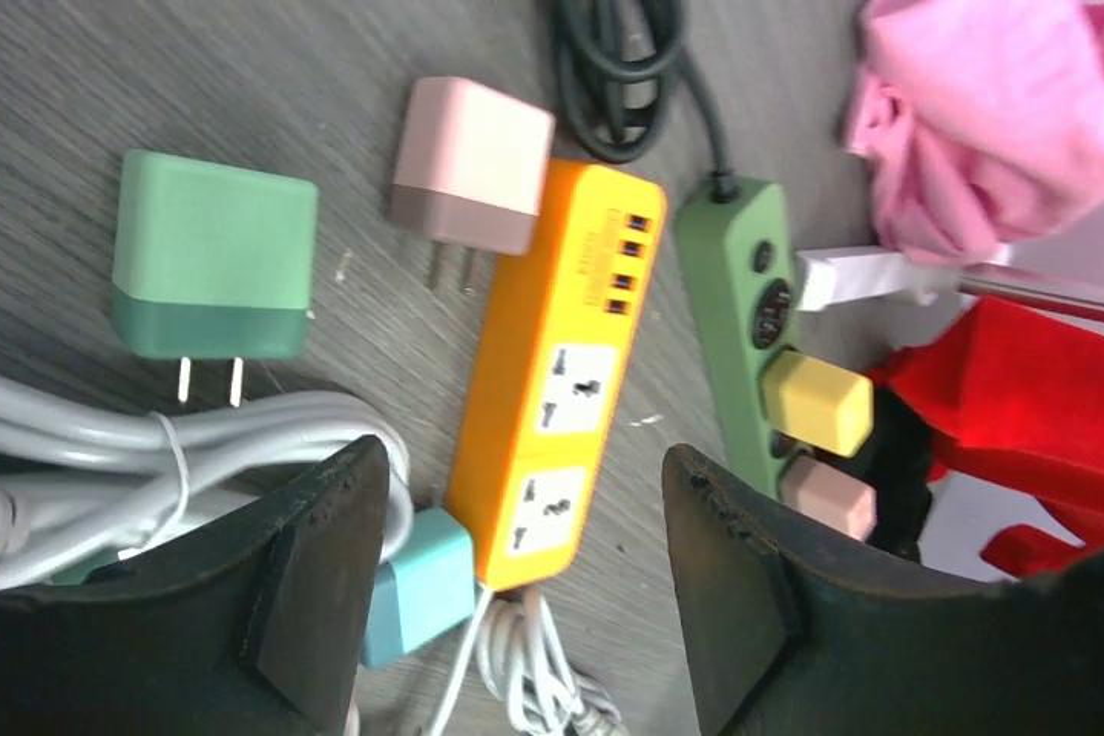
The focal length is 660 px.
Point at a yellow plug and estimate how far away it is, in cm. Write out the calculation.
Pixel: (563, 313)
Edge pixels: (489, 586), (601, 166)
Apparent span = √((601 − 489)² + (586 − 166)²) = 435 px
Actual span ≈ 15.4 cm
Distance from the camera = focal length × actual span / apparent span = 660 × 15.4 / 435 = 23.4 cm
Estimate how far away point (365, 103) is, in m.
0.19
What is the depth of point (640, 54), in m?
0.25
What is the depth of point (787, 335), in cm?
34.3
